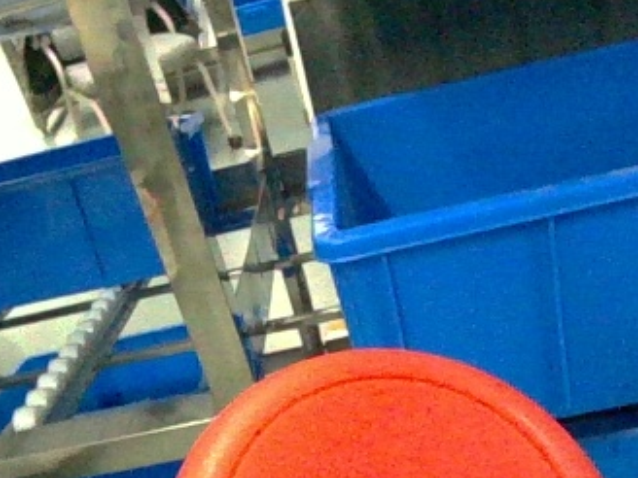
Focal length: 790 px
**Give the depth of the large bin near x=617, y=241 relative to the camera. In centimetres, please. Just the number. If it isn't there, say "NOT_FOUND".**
45.7

